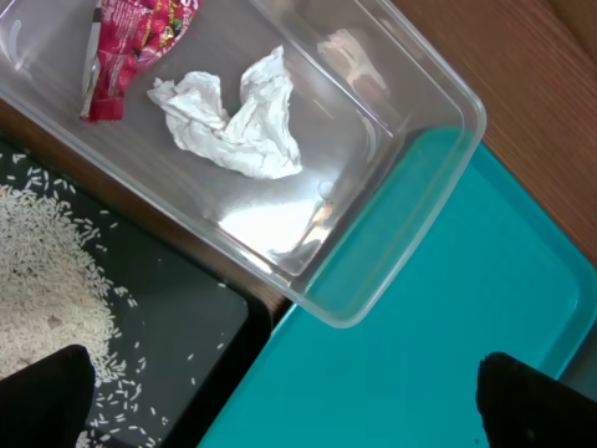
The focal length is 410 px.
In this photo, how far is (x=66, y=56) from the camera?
0.286 metres

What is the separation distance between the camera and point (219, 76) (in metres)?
0.319

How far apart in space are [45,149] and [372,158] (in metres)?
0.261

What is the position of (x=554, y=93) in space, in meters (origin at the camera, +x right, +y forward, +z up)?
(0.273, 0.436, 0.139)

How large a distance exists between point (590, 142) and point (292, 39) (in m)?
0.358

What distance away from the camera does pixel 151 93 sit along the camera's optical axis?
285mm

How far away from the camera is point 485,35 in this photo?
404mm

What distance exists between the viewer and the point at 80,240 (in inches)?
11.61

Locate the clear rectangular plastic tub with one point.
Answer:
(387, 198)

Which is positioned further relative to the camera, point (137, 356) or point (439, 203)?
point (137, 356)

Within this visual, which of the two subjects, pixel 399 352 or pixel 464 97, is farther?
pixel 399 352

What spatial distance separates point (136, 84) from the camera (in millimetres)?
300

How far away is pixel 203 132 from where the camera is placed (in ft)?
0.938

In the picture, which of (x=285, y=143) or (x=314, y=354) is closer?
(x=285, y=143)

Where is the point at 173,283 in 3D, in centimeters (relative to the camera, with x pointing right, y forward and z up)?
(-10.0, 31.9, -4.7)

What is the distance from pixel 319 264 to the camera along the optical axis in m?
0.351

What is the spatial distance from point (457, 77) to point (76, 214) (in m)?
0.284

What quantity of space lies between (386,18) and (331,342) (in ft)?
0.864

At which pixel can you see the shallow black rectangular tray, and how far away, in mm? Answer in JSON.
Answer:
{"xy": [174, 325], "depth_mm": 322}
